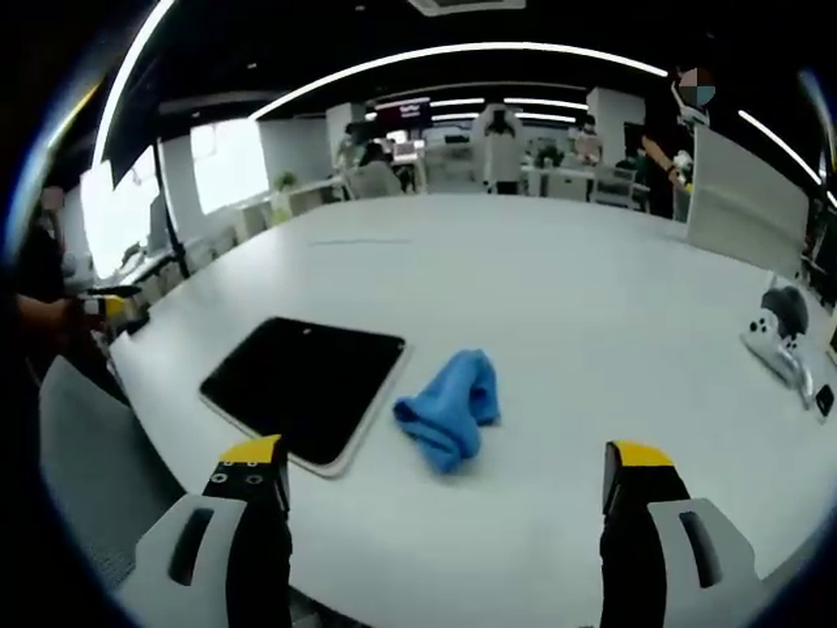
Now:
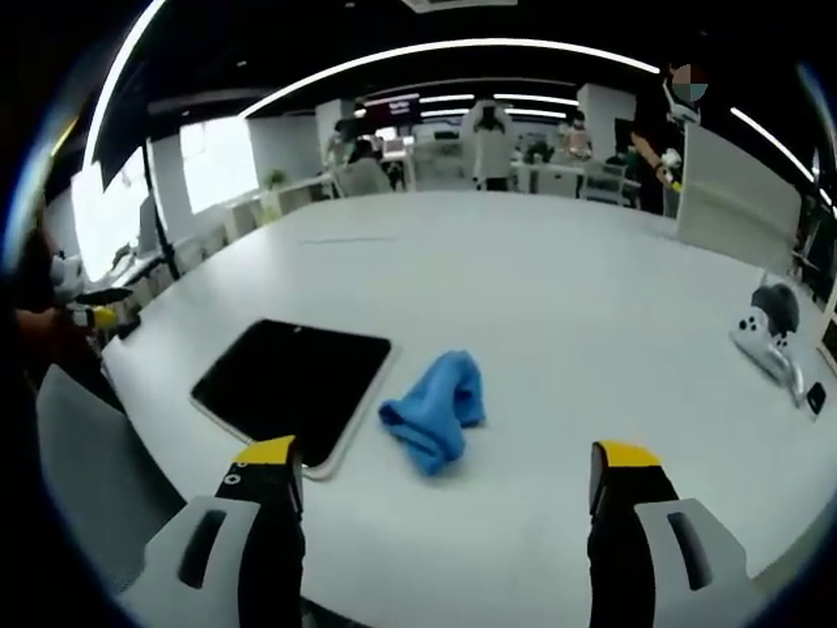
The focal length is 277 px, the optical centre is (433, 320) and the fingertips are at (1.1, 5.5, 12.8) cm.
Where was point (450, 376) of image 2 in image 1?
[465, 374]
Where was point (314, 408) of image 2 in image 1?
[325, 406]
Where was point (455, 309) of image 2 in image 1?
[469, 309]
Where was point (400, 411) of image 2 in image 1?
[416, 408]
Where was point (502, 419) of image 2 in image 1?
[516, 418]
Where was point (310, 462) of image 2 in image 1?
[320, 460]
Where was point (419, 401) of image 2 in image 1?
[434, 398]
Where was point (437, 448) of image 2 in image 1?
[453, 445]
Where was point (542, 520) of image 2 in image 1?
[552, 521]
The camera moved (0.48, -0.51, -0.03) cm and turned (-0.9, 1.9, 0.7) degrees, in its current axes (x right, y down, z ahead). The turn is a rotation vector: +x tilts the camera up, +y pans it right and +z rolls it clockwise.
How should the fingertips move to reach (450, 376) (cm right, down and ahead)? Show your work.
In image 1: (465, 374)
Lens distortion: small
Corrected for the turn = (465, 374) rotated by (0.9, -1.9, -0.7) degrees = (456, 369)
Disparity in y = 369 - 376 = -7 px, too small to triangulate
Depth by eye: about 21.8 cm
Right of the camera = (x - centre x) * depth / focal length = (450 - 433) * 21.8 / 277 = 1.3 cm
Down from the camera = (y - centre y) * depth / focal length = (376 - 320) * 21.8 / 277 = 4.4 cm
From the fingertips = (right, down, depth) - fingertips = (1.3, 4.4, 21.8) - (1.1, 5.5, 12.8) = (0.2, -1.1, 9.0) cm
Between the fingers? no
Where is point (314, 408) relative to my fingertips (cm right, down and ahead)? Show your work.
In image 1: (325, 406)
Lens distortion: small
Corrected for the turn = (325, 406) rotated by (0.9, -1.9, -0.7) degrees = (316, 404)
Disparity in y = 404 - 408 = -4 px, too small to triangulate
Depth by eye: about 22.2 cm
Right of the camera: about -10.6 cm
Down from the camera: about 7.9 cm
From the fingertips = (right, down, depth) - fingertips = (-10.6, 7.9, 22.2) - (1.1, 5.5, 12.8) = (-11.7, 2.4, 9.4) cm
Between the fingers? no
